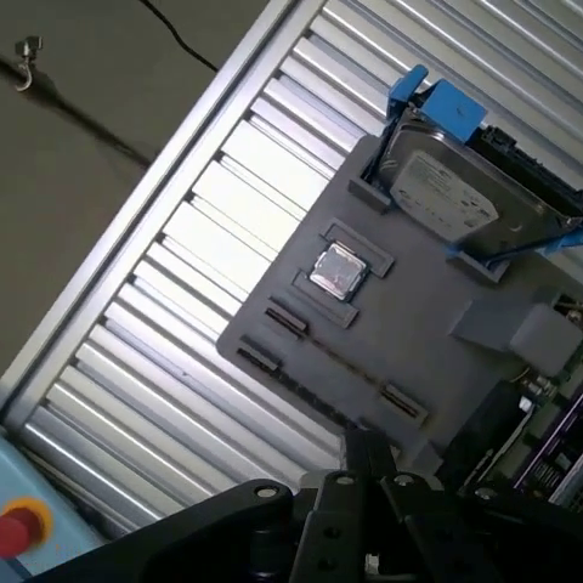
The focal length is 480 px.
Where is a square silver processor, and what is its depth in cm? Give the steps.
Pixel: (340, 270)
Edge pixels: (318, 258), (358, 285)
Span in pixels = sqrt((358 - 318)**2 + (285 - 258)**2) = 48 px
Real span ~ 3.6 cm
Depth = focal length * real span / span in pixels = 480 * 3.6 / 48 = 36.0 cm
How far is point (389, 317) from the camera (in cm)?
36.8
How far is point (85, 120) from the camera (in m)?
1.118
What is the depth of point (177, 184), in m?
0.372
